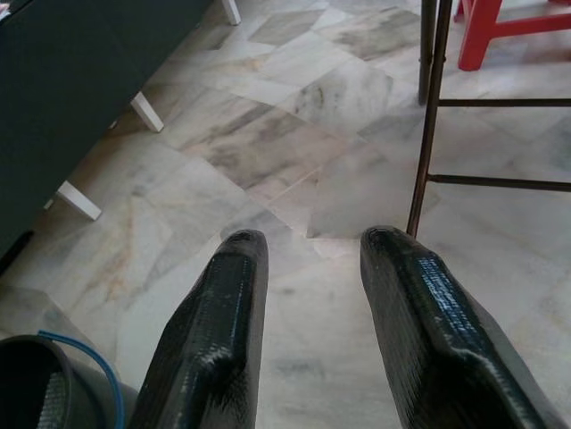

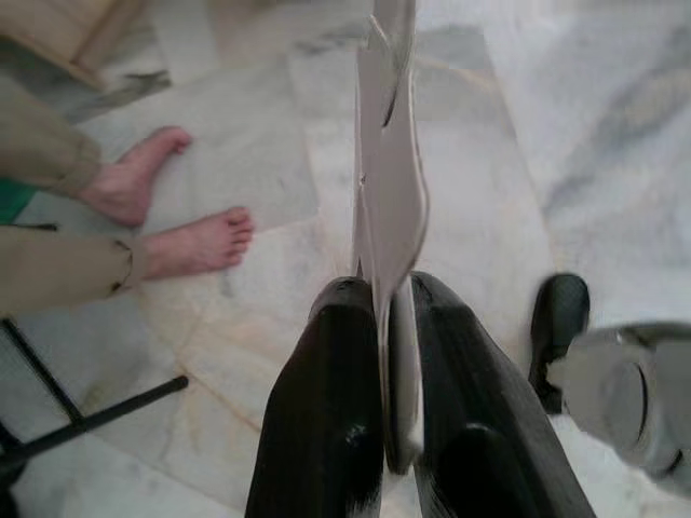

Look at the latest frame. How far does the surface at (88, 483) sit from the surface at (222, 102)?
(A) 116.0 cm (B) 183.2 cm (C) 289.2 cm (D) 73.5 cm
(D)

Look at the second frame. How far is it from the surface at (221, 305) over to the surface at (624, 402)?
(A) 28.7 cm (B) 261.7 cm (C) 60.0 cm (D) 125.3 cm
(C)

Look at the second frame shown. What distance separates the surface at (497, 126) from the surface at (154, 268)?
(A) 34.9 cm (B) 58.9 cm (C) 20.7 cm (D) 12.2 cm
(B)

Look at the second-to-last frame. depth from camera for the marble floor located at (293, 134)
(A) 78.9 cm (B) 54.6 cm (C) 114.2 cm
(C)

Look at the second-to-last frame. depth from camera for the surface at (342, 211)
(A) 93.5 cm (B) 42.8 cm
(A)

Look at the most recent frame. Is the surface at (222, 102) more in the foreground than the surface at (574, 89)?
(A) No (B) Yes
(A)

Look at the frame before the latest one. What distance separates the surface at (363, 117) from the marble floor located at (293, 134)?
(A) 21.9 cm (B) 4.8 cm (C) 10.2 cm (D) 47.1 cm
(A)

